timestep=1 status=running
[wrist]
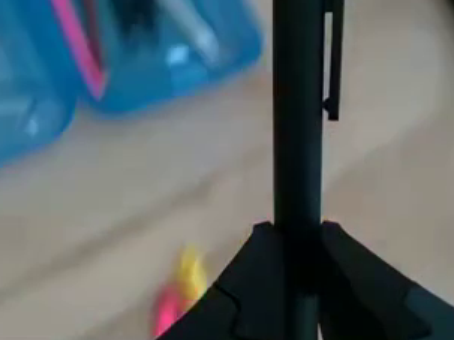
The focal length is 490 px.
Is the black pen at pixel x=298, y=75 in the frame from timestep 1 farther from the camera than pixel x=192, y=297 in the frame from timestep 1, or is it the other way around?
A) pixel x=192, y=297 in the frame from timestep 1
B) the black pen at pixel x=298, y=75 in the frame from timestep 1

A) pixel x=192, y=297 in the frame from timestep 1

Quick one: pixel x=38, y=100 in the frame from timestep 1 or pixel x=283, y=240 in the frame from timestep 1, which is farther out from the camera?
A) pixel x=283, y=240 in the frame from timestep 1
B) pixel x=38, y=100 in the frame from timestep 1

B) pixel x=38, y=100 in the frame from timestep 1

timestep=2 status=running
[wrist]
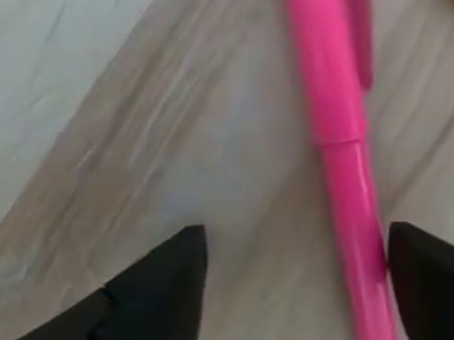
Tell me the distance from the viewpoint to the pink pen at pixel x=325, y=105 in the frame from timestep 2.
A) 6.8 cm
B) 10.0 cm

B) 10.0 cm

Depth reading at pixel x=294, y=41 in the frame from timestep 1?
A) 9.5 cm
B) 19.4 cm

A) 9.5 cm

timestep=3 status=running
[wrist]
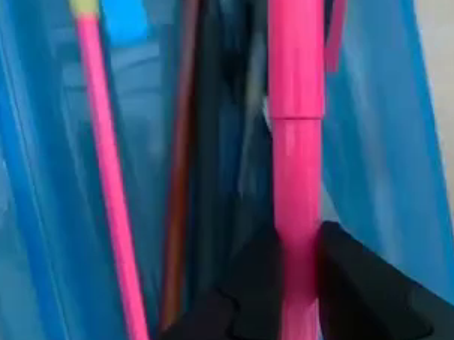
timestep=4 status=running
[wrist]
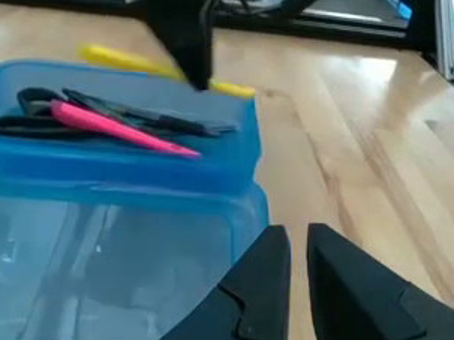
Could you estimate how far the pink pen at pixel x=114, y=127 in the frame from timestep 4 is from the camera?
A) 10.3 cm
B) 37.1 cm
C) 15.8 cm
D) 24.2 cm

B) 37.1 cm

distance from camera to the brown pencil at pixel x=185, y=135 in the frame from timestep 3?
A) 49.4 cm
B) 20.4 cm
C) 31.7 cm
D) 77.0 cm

B) 20.4 cm

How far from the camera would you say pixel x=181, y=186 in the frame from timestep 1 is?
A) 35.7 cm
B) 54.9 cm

A) 35.7 cm

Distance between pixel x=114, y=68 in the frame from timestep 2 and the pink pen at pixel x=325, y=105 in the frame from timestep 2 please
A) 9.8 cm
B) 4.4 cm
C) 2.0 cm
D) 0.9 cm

B) 4.4 cm

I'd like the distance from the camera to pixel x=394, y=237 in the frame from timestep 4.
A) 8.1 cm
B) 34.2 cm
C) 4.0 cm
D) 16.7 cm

B) 34.2 cm

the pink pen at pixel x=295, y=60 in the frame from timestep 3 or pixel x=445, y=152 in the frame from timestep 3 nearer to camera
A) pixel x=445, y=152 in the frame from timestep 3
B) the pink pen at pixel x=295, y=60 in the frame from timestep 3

B) the pink pen at pixel x=295, y=60 in the frame from timestep 3

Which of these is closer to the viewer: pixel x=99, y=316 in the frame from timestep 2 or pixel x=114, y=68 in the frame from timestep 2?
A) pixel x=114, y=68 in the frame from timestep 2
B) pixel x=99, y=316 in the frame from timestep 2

B) pixel x=99, y=316 in the frame from timestep 2

